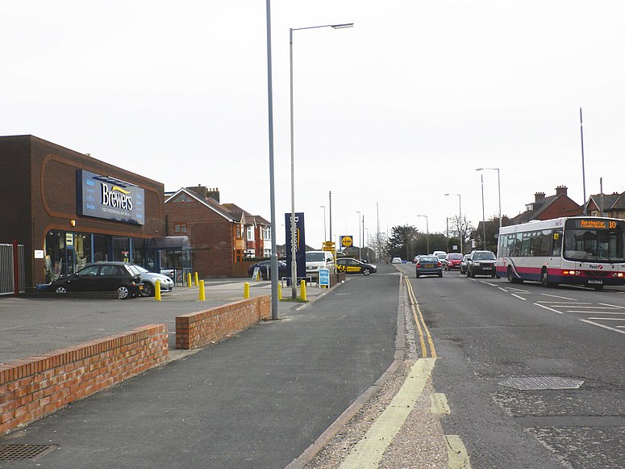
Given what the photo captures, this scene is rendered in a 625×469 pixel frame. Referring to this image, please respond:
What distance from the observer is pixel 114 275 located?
1046 inches

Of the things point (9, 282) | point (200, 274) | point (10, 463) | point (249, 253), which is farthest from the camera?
point (249, 253)

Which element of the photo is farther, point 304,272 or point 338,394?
point 304,272

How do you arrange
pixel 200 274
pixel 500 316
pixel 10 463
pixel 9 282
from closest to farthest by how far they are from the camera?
pixel 10 463 < pixel 500 316 < pixel 9 282 < pixel 200 274

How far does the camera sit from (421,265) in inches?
1762

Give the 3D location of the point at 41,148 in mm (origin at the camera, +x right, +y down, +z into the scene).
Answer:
(-11829, -3731, 28388)

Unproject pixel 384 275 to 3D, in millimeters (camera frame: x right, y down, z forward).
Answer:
(5811, 3333, 52814)

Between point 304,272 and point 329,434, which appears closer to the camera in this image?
point 329,434

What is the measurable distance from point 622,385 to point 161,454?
214 inches

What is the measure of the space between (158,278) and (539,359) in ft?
68.2

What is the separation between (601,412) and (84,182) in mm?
29539

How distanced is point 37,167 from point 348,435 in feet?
84.4

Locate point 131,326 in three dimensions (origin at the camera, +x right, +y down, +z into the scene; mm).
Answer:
(-4250, 2154, 15242)

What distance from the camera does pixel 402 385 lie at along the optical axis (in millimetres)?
8100

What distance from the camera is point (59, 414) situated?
21.9 feet

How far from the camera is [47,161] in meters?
28.9

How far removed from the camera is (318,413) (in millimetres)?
6590

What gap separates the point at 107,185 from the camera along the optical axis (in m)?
35.1

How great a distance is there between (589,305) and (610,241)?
10.4m

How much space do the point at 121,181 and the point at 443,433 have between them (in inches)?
1315

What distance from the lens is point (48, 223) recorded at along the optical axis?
94.4ft

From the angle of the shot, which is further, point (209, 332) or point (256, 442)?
point (209, 332)

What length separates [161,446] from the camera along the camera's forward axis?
5.47 metres
